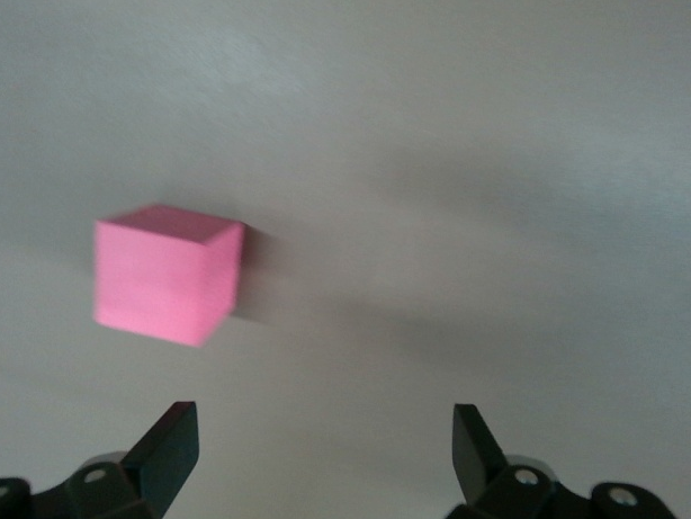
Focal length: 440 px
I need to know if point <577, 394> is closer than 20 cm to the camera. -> no
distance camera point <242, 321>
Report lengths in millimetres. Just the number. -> 302
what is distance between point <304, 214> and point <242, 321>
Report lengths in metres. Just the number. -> 0.088
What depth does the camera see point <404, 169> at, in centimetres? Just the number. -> 26.4
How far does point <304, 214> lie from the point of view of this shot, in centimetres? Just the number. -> 27.7
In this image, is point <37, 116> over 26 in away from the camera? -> no
